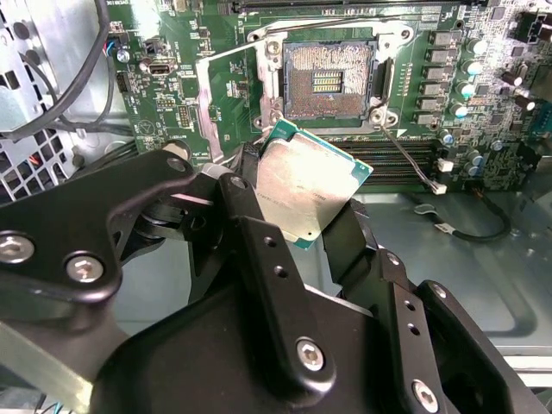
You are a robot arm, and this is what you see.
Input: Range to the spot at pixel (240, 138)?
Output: 0.255 metres
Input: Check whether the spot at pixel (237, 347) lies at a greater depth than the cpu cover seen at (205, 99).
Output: no
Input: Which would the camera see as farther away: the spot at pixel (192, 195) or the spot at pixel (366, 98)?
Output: the spot at pixel (366, 98)
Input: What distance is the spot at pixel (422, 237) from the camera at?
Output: 0.243 metres
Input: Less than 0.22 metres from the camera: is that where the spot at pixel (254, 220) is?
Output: yes
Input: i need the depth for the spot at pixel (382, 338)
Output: 0.086 metres
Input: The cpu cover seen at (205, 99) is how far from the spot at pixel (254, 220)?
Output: 0.110 metres
